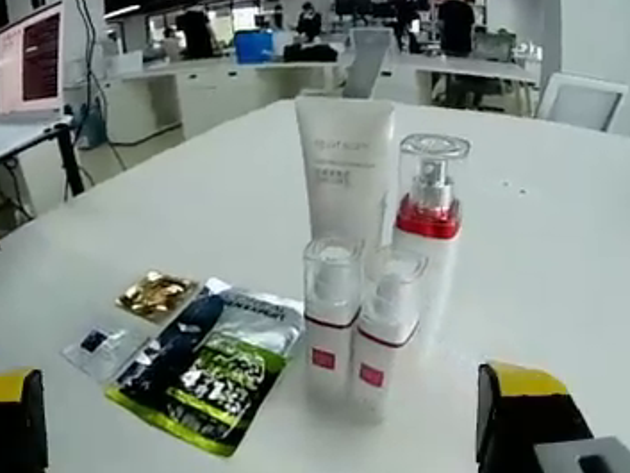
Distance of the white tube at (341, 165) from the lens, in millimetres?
221
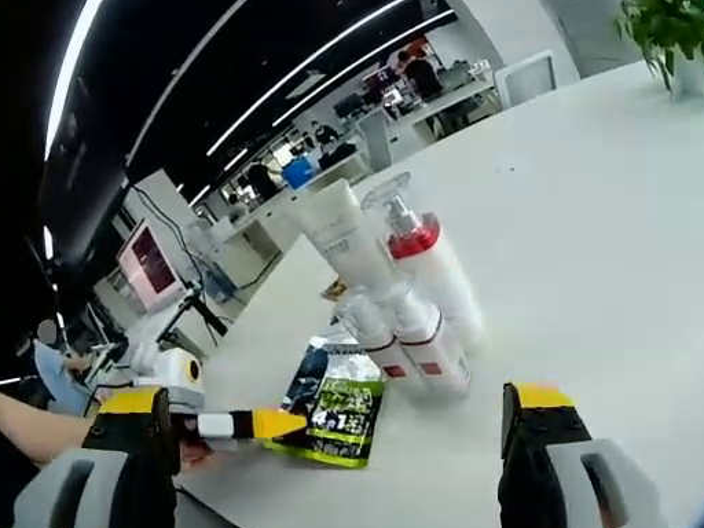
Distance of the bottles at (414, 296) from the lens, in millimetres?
177
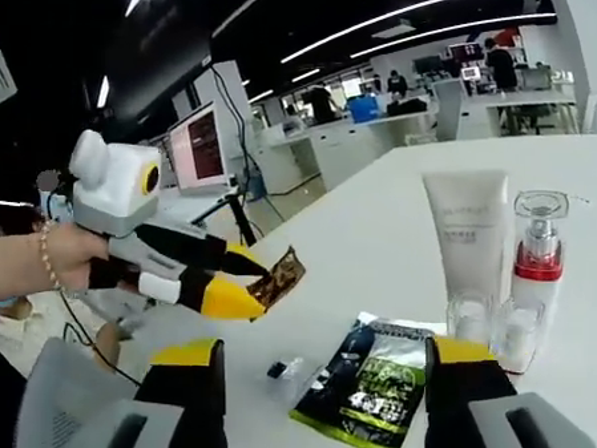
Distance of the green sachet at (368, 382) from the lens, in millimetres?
242
